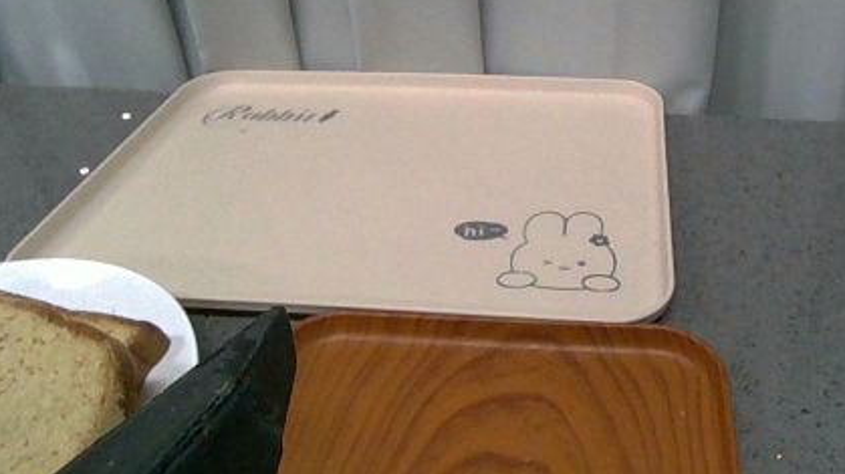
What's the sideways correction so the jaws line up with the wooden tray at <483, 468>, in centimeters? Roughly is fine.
left 4 cm
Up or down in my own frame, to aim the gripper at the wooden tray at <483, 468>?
down
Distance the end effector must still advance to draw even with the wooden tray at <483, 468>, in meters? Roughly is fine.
~0.16 m
